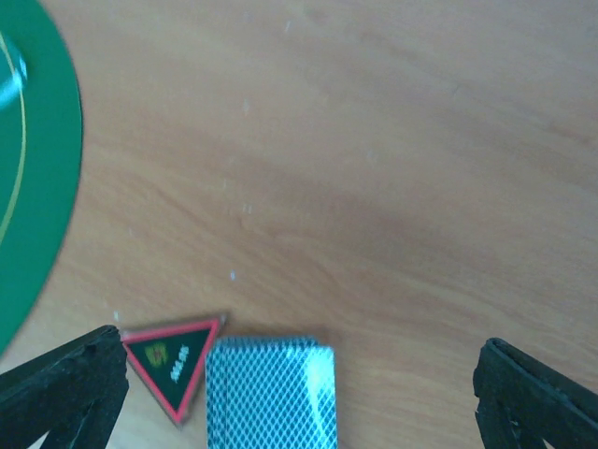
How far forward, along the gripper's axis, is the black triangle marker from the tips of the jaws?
8.3 cm

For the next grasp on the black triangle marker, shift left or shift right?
Left

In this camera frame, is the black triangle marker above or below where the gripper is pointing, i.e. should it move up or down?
Down

